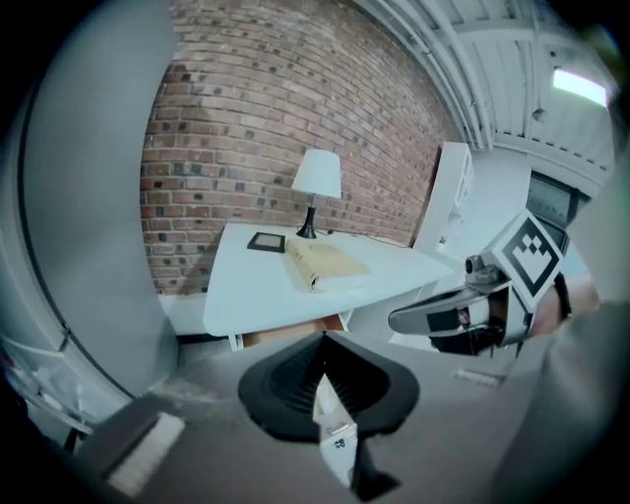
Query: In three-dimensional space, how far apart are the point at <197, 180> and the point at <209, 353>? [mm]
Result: 963 mm.
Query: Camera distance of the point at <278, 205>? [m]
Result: 0.709 m.
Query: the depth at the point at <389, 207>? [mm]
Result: 1113 mm.
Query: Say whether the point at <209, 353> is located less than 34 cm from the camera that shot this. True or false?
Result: False.
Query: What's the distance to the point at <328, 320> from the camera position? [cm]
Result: 47.8 cm.
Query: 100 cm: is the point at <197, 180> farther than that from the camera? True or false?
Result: False.
